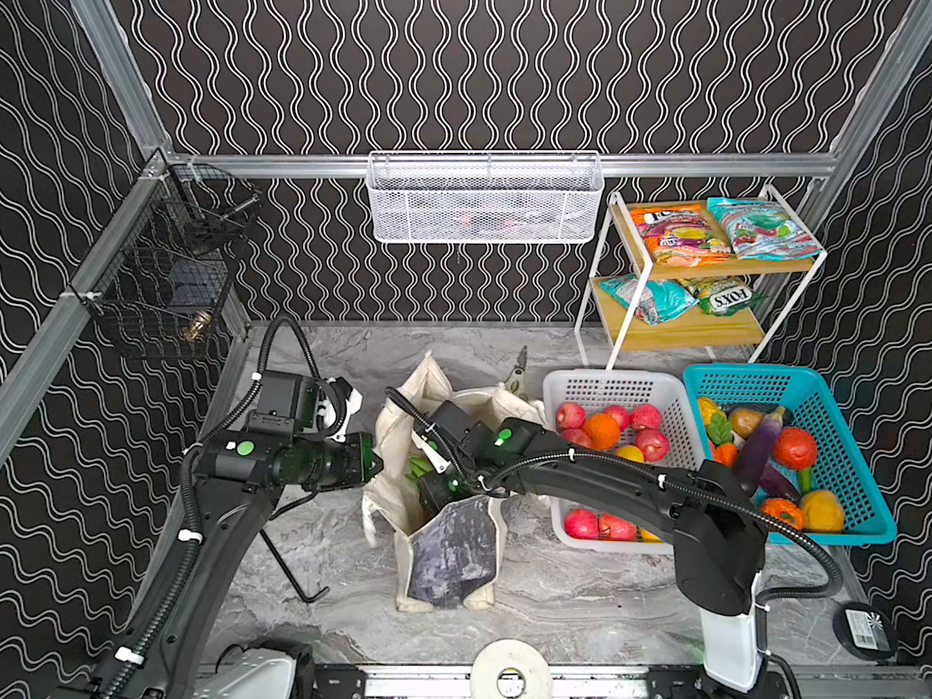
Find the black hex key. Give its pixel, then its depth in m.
(325, 589), 0.858 m
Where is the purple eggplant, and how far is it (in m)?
(758, 448), 0.959 m
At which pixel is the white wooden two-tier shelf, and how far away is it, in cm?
(718, 271), 84.2 cm
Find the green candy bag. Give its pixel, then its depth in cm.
(723, 296), 102.1 cm
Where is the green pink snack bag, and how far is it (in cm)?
(758, 230), 85.8 cm
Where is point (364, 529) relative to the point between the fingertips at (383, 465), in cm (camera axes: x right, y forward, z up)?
-1.8, -4.4, -7.9
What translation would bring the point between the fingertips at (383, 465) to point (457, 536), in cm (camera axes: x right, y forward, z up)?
10.7, -2.7, -9.3
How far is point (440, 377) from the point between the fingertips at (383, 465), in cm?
15.9
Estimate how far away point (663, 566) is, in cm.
88.6
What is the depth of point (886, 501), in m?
0.838
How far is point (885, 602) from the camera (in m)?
0.850
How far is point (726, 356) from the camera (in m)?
1.176
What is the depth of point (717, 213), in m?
0.914
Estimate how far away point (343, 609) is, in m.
0.844
